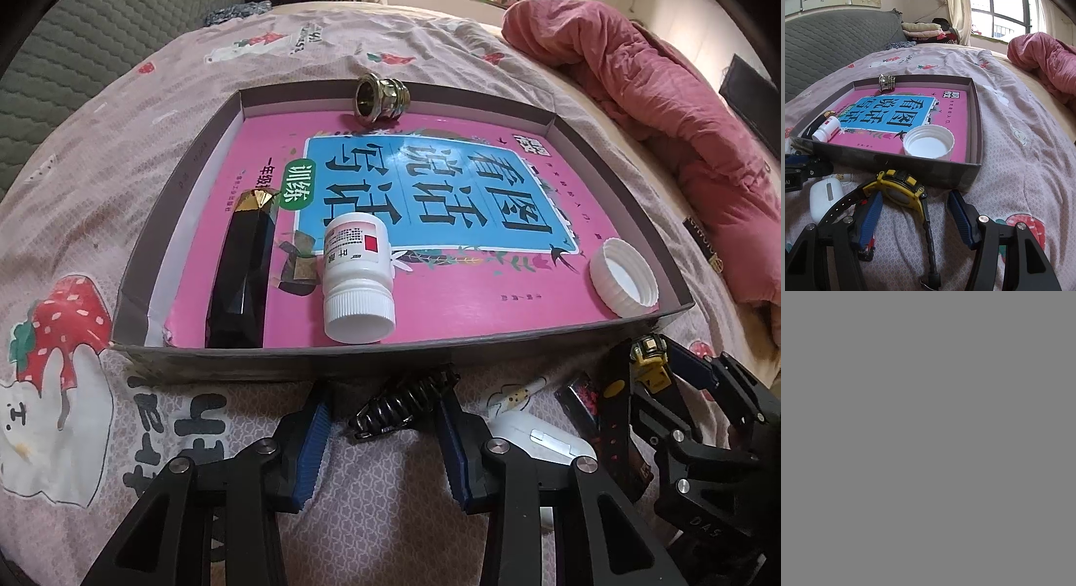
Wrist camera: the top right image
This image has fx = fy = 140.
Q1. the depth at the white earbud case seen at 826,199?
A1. 9.8 centimeters

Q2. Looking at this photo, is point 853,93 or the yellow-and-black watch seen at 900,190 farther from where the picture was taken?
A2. Point 853,93

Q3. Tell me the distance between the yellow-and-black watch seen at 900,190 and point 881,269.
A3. 6.8 centimeters

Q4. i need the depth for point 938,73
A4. 37.1 centimeters

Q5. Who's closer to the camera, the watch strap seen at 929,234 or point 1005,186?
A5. The watch strap seen at 929,234

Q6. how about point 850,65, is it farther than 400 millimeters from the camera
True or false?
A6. True

